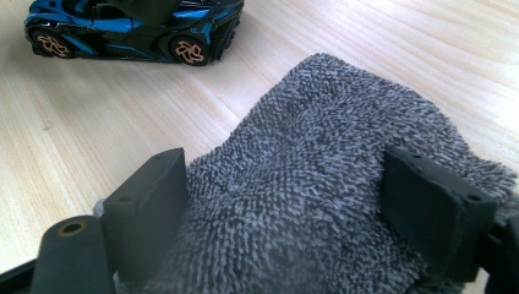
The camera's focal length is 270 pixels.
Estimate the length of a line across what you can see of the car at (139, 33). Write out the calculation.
True size ≈ 12.7 cm
Edge pixels: (25, 33), (234, 33)
Size in the image = 234 − 25 = 209 px
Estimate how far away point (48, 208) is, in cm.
12.5
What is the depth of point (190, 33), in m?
0.140
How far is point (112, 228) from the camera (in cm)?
6.3
